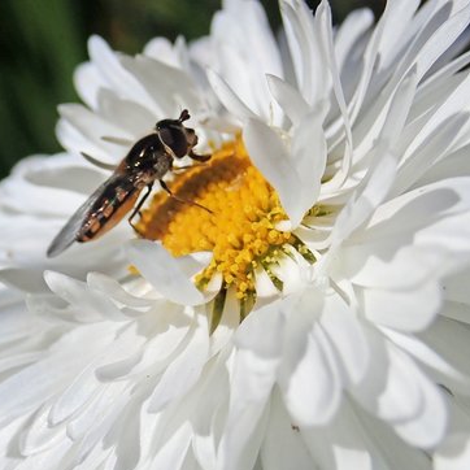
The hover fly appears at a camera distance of 78 millimeters.
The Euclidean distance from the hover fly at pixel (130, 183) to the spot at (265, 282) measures 10 millimeters.
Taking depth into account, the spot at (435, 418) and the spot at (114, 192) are 24 millimeters apart.
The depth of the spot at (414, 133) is 70 millimeters.
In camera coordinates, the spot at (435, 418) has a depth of 61 millimeters.
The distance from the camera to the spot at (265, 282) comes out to 73 millimeters.
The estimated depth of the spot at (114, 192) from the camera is 78 millimeters.
